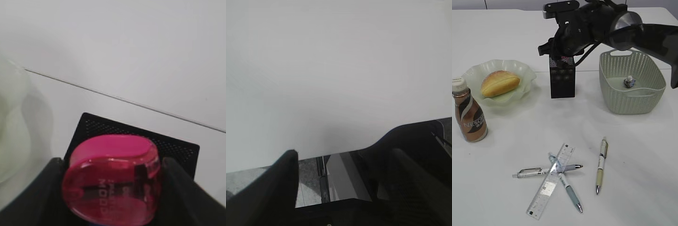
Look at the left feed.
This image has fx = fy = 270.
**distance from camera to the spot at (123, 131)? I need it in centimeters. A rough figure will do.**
Maybe 16 centimeters.

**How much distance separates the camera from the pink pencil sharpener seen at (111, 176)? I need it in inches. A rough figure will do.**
It's about 4 inches away.

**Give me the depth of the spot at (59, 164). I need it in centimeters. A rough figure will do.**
Somewhere near 11 centimeters.

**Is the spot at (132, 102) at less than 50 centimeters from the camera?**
yes

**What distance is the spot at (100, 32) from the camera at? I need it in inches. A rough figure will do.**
Its depth is about 13 inches.

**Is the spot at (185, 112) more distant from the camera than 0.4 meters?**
no

